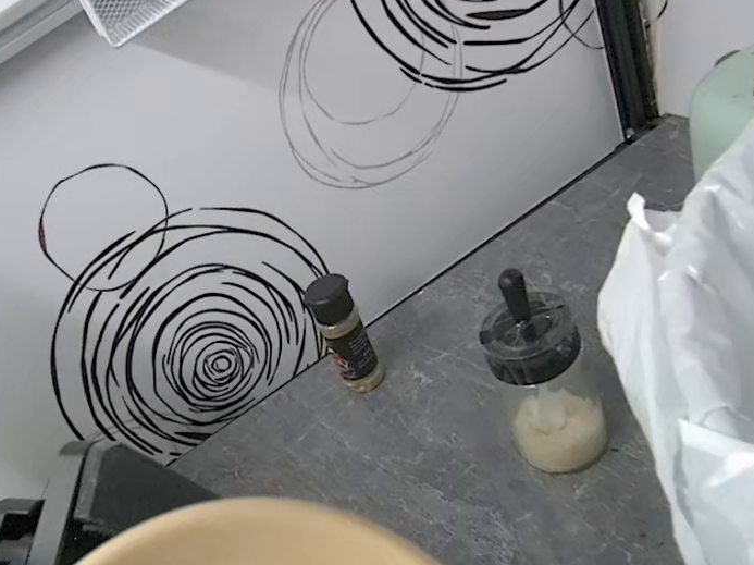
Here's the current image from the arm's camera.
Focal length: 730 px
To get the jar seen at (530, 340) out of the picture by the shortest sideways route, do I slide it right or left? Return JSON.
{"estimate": "right"}
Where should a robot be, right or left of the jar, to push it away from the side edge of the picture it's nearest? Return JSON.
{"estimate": "right"}
